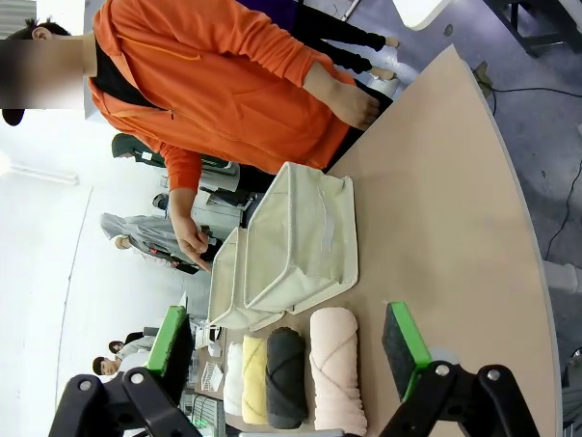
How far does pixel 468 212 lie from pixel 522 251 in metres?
0.094

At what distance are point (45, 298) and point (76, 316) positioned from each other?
533mm

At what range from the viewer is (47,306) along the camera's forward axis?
156.48 inches

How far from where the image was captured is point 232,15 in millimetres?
540

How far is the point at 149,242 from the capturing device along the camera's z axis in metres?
2.737

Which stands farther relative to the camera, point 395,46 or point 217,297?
point 395,46

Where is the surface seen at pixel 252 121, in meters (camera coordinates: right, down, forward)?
(-0.076, -0.195, 0.680)

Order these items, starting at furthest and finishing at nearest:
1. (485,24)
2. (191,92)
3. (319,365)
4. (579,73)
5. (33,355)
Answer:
(33,355), (485,24), (579,73), (191,92), (319,365)

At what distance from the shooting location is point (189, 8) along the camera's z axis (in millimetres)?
530

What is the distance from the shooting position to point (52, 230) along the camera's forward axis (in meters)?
4.488

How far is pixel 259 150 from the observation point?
75.5 centimetres

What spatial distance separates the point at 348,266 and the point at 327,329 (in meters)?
0.117

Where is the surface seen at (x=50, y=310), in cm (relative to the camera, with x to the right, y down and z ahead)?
(-338.4, 127.6, 397.8)

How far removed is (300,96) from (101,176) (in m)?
5.251

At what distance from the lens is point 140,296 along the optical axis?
4.851m

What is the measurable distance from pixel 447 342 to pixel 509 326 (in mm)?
90

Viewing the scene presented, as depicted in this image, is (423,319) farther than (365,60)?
No

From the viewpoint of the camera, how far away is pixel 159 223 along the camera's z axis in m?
2.727

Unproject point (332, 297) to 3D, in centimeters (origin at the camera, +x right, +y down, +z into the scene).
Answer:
(7.8, 14.8, 64.0)

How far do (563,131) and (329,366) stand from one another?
3.855ft

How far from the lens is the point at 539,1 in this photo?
2.175 ft

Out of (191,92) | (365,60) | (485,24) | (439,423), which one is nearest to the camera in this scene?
(439,423)

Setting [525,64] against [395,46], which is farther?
[395,46]
